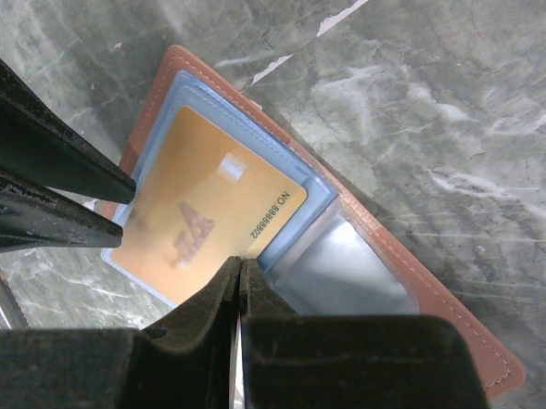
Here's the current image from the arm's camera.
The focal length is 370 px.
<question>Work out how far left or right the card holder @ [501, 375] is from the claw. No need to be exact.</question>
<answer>Estimate: 8 cm to the right.</answer>
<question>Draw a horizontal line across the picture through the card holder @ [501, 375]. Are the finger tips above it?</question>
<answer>Yes.</answer>
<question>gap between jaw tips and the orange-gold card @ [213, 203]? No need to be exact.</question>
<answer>3 cm, roughly.</answer>
